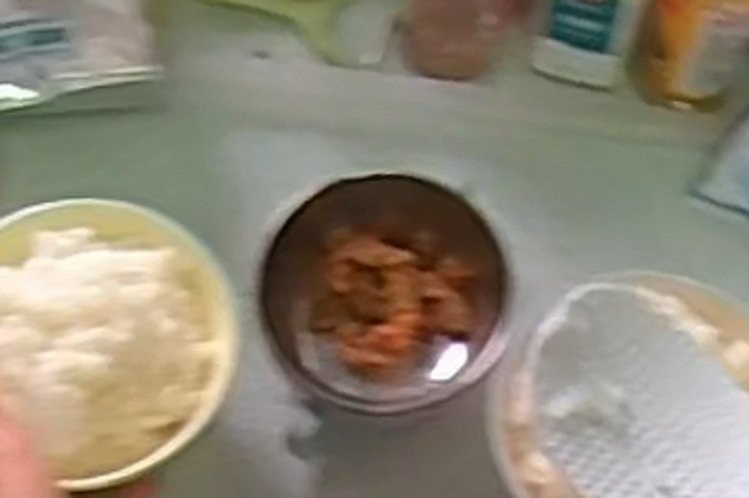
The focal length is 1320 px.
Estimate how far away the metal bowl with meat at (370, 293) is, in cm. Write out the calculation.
Opposite edges: (256, 290), (513, 290)
True span ≈ 11.3 cm
Span in the image = 513 - 256 = 257 px
Depth = focal length * true span / span in the image = 1320 * 11.3 / 257 = 58.0 cm
